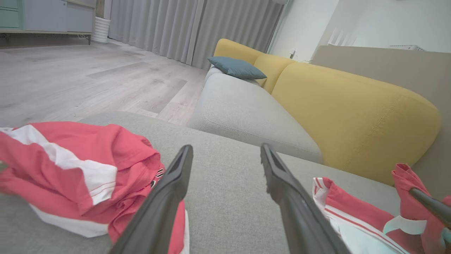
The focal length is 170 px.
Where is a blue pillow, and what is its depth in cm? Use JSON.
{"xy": [236, 68], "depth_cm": 162.4}
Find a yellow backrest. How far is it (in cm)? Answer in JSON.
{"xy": [352, 106], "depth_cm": 70.1}
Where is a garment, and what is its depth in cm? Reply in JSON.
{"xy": [352, 208], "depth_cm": 29.0}
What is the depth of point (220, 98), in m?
0.811
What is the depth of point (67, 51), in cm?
178.1
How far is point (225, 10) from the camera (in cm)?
312.1
